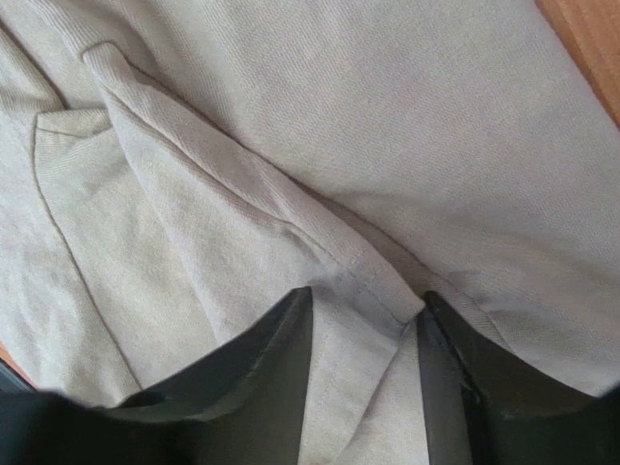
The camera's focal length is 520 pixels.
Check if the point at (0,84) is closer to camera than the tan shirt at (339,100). Nope
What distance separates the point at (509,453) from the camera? 5 centimetres
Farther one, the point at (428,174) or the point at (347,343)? The point at (347,343)
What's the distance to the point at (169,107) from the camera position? 14 centimetres
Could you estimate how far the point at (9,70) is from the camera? 17 centimetres
